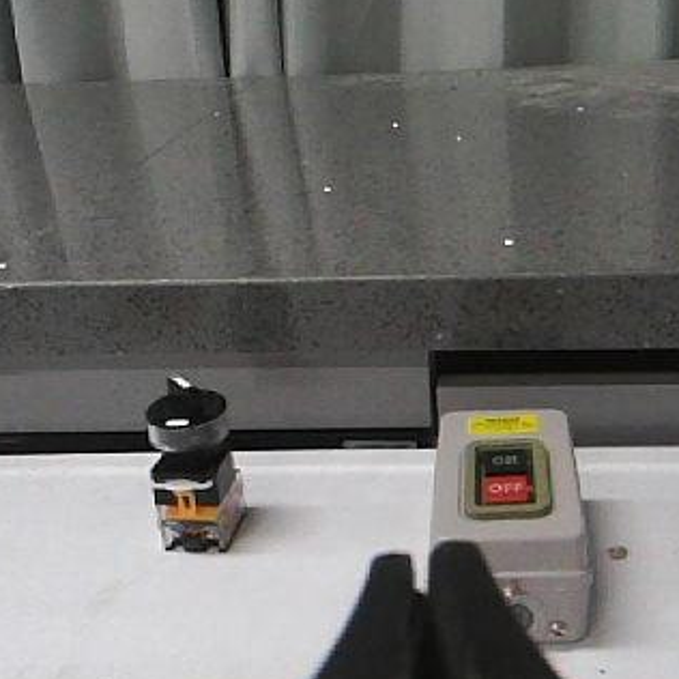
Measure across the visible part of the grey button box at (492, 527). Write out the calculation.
Physical size ≈ 5.7 cm
Edge pixels: (430, 527), (587, 527)
Apparent size = 587 − 430 = 157 px
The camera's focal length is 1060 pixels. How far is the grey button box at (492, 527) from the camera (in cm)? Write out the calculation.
Depth = focal length × physical size / apparent size = 1060 × 5.7 / 157 = 38.5 cm
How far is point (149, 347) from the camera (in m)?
0.521
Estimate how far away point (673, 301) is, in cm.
48.8
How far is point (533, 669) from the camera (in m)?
0.086
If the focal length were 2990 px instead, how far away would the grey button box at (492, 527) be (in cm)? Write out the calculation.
Depth = focal length × physical size / apparent size = 2990 × 5.7 / 157 = 108.6 cm
